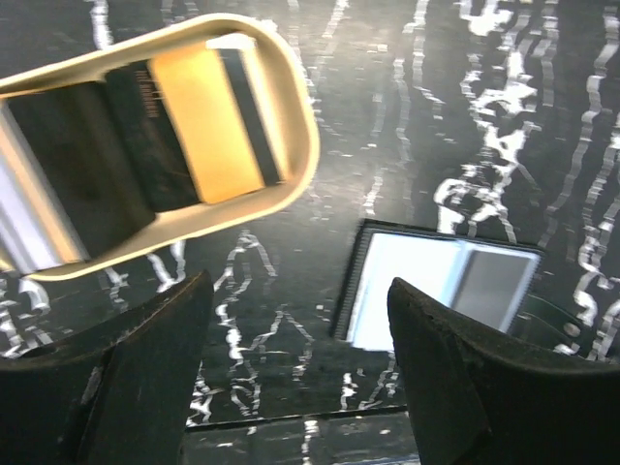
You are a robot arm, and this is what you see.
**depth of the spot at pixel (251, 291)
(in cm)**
That's 28.1 cm.

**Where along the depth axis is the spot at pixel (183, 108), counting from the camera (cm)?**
Maybe 21.0 cm.

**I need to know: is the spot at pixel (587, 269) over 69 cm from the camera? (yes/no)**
no

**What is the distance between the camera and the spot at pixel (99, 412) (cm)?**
Its depth is about 6.7 cm.

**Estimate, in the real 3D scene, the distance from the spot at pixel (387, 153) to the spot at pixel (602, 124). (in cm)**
approx 16.2 cm

